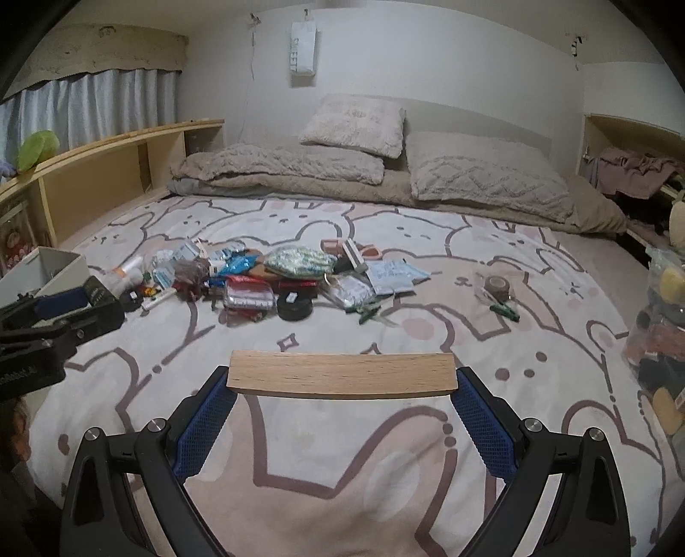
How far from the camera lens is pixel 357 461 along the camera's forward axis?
19.0 cm

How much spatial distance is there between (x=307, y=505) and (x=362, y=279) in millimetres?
328

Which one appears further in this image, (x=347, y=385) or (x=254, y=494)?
(x=254, y=494)

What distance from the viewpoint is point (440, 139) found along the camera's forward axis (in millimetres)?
878

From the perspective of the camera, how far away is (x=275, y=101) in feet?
3.324

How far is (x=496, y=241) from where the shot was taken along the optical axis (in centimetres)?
59.2

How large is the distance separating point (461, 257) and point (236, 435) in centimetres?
51.0

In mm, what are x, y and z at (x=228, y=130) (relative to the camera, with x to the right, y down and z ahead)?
(-620, -876, 1114)

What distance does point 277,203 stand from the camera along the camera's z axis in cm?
76.7

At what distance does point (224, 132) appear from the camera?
1.118 metres

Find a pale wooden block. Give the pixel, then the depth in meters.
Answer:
(341,375), 0.103 meters

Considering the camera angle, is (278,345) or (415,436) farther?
(278,345)

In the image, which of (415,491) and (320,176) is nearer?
(415,491)

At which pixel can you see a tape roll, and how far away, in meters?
(496, 284), 0.394 meters

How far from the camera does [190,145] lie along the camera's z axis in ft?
3.685

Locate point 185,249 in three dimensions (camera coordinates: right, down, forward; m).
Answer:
(-0.303, -0.087, 0.431)

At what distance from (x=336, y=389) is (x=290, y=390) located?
0.059 feet

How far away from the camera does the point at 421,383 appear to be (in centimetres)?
10.3

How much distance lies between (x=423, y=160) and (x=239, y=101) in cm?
98.7
